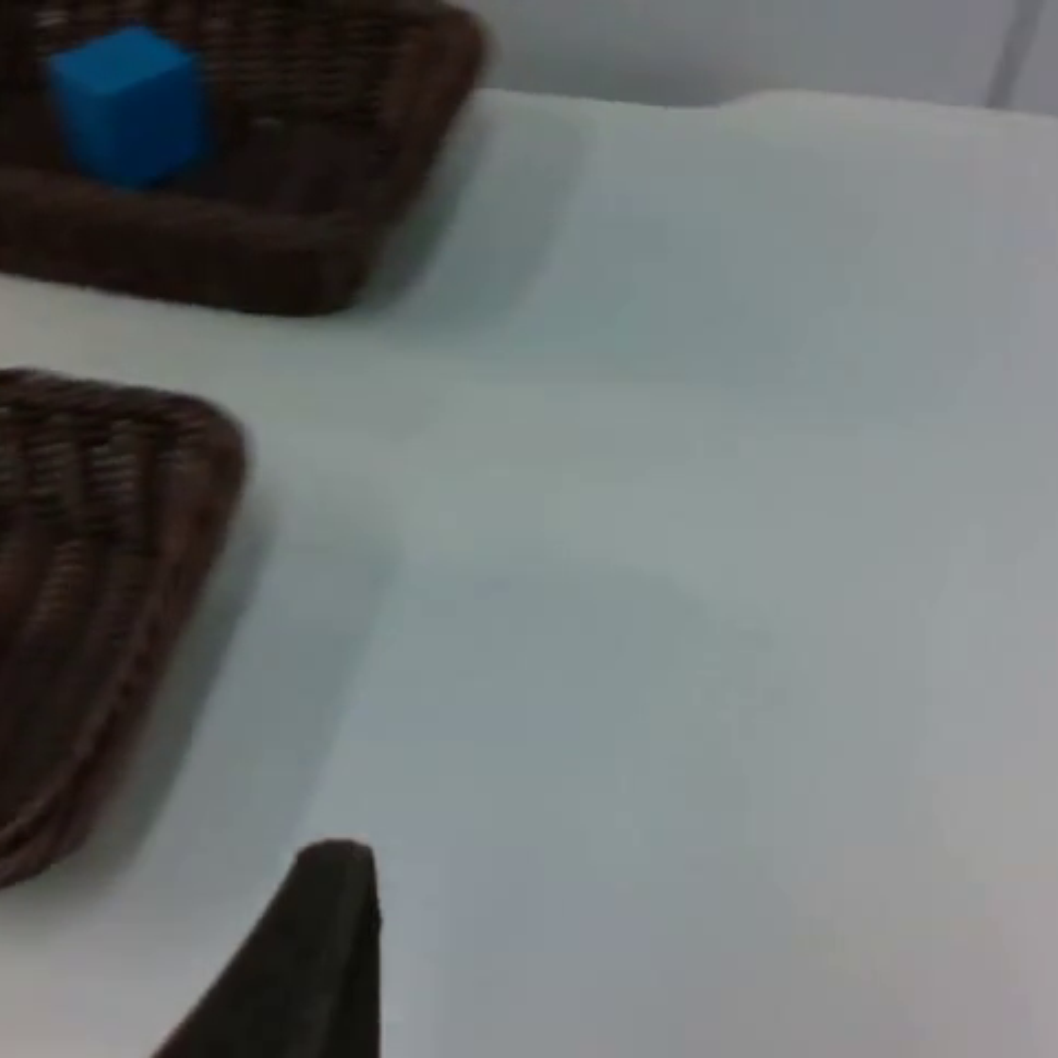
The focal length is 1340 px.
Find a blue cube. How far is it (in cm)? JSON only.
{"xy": [126, 93], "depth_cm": 61.5}
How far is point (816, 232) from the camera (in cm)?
63.9
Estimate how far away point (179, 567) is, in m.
0.43
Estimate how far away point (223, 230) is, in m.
0.55
